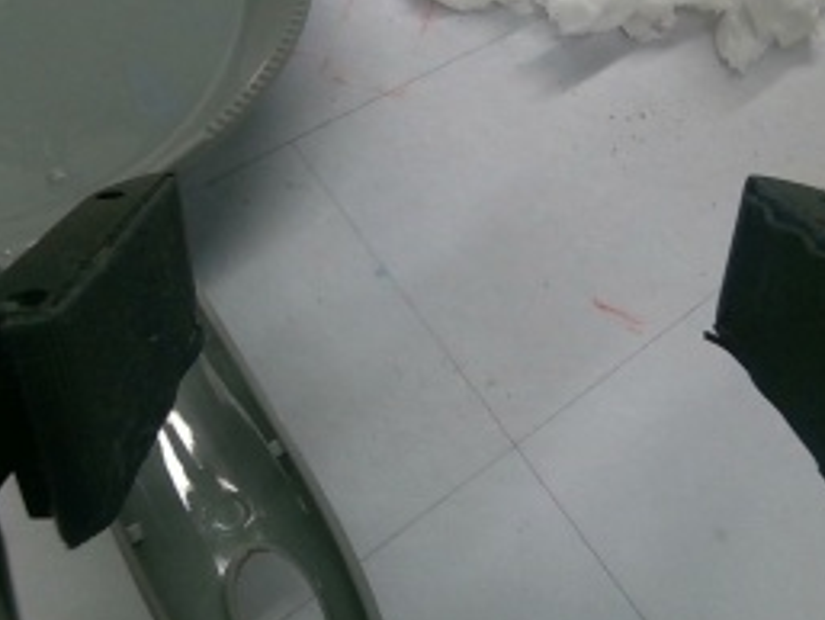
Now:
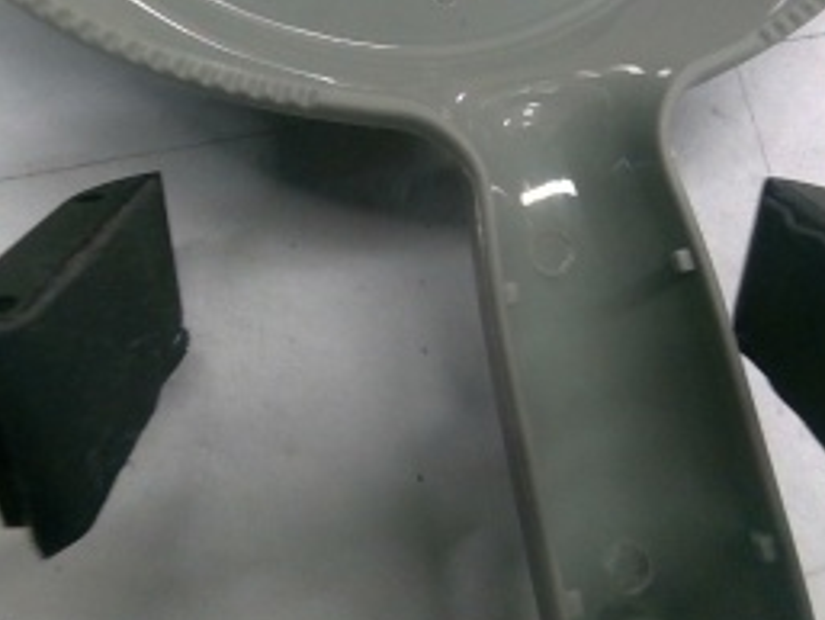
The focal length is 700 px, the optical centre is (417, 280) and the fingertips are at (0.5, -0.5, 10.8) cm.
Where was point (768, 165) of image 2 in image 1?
[341, 207]
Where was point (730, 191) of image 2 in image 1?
[315, 235]
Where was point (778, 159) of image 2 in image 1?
[347, 200]
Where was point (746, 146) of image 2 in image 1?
[319, 200]
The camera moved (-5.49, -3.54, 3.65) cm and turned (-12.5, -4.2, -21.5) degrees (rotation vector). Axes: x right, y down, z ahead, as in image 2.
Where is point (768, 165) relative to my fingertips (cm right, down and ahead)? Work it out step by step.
Match in image 1: (341, 207)
Lens distortion: small
Corrected for the turn = (341, 207) rotated by (12.5, 4.2, 21.5) degrees = (452, 36)
Disparity in x = 452 − 768 = -316 px
Pixels from centre = 452 − 417 = 35 px
Depth = (focal length × move right − pixels from centre × move ahead) ÷ disparity = (700 × (-5.49) − 35 × 3.65) ÷ (-316) = (-3843 − 127.75) ÷ (-316) = -3970.75 ÷ (-316) = 12.6 cm
Right of the camera = (x − centre x) × depth ÷ focal length = (768 − 417) × 12.6 ÷ 700 = 6.3 cm
Down from the camera = (y − centre y) × depth ÷ focal length = (165 − 280) × 12.6 ÷ 700 = -2.1 cm
Offset = (right, down, depth) − fingertips = (6.3, -2.1, 12.6) − (0.5, -0.5, 10.8) = (5.8, -1.6, 1.8) cm
Would the fingertips close on that exact spot? no
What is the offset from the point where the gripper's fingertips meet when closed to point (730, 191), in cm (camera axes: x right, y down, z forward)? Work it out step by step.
Match in image 1: (315, 235)
Lens distortion: small
Corrected for the turn = (315, 235) rotated by (12.5, 4.2, 21.5) degrees = (416, 55)
Disparity in x = 416 − 730 = -314 px
Pixels from centre = 416 − 417 = -1 px
Depth = (focal length × move right − pixels from centre × move ahead) ÷ disparity = (700 × (-5.49) − (-1) × 3.65) ÷ (-314) = (-3843 − (-3.65)) ÷ (-314) = -3839.35 ÷ (-314) = 12.2 cm
Right of the camera = (x − centre x) × depth ÷ focal length = (730 − 417) × 12.2 ÷ 700 = 5.5 cm
Down from the camera = (y − centre y) × depth ÷ focal length = (191 − 280) × 12.2 ÷ 700 = -1.6 cm
Offset = (right, down, depth) − fingertips = (5.5, -1.6, 12.2) − (0.5, -0.5, 10.8) = (5.0, -1.1, 1.4) cm
Would the fingertips close on that exact spot? no
